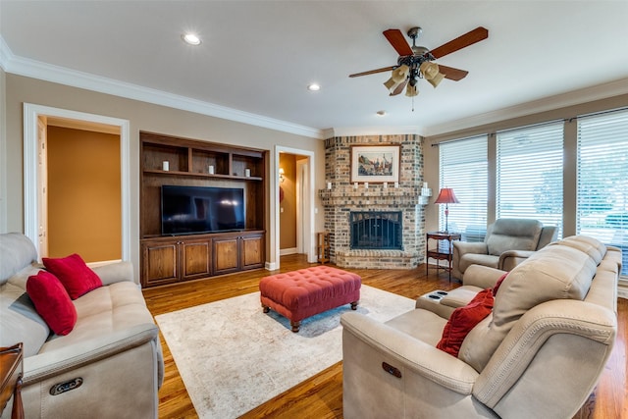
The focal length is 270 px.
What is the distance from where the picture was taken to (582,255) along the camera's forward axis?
1239 millimetres

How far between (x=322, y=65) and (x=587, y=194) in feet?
13.2

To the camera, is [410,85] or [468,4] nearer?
[468,4]

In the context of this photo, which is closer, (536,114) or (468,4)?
(468,4)

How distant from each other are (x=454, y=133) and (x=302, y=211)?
378 centimetres

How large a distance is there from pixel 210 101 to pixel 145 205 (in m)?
1.90

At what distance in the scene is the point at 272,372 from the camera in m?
1.97

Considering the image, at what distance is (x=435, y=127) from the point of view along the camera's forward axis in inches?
209

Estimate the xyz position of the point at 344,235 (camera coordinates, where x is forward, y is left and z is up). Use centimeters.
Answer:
(549, -64, -55)

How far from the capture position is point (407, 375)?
3.67ft

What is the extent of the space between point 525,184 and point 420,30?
3.29m

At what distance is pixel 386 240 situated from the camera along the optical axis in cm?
549

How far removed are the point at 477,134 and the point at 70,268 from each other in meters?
5.84

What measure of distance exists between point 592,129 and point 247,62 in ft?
15.2

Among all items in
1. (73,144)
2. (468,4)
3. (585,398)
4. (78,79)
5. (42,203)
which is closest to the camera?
(585,398)

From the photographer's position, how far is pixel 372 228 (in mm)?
5543

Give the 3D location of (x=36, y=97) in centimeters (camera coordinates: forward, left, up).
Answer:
(298, 312, 126)

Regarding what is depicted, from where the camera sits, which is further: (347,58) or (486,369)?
(347,58)

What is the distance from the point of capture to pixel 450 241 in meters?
4.45

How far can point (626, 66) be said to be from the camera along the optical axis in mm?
3006

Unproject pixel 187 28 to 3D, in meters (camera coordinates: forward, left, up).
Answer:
(2.35, 1.12, 1.60)

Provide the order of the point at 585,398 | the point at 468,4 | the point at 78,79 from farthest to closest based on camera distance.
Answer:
the point at 78,79, the point at 468,4, the point at 585,398

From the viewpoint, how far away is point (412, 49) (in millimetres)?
2398
